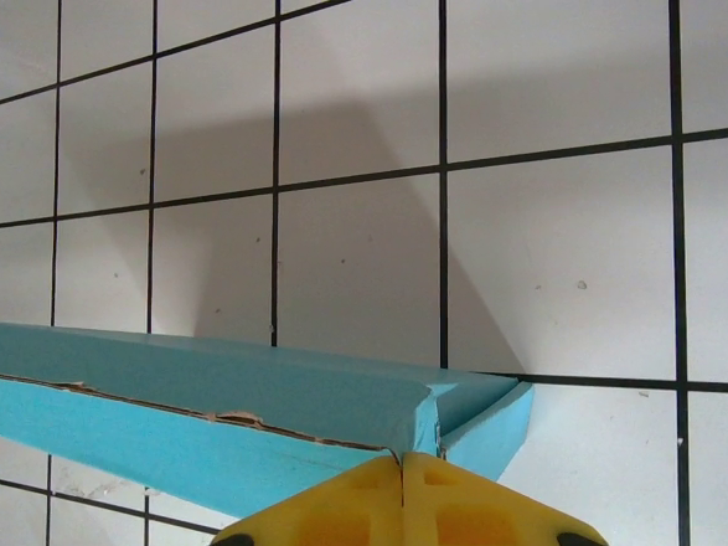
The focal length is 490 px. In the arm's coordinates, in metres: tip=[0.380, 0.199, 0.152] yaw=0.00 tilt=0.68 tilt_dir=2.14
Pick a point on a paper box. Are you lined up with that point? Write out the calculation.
Paper box: pixel (298, 415)
Going straight down, the gripper lands at: (518, 408)
Error right in the picture ≈ -0.025 m
Error up in the picture ≈ 0.012 m
Picture right, in the arm's axes = (cos(yaw), sin(yaw)) = (cos(0.00), sin(0.00)) = (1.000, 0.000)
Picture up, in the arm's axes = (-sin(yaw), cos(yaw)) = (0.000, 1.000)
Move = error right × picture right + error up × picture up = -0.025 × (1.000, 0.000) + 0.012 × (0.000, 1.000) = (-0.025, 0.012) m
New position = tip + move = (0.380, 0.199) + (-0.025, 0.012) = (0.355, 0.211) m
Distance to move = √((-0.025)² + 0.012²) = 0.028 m
Lined up (within 0.02 m)? 0.028 ≥ 0.02, so no
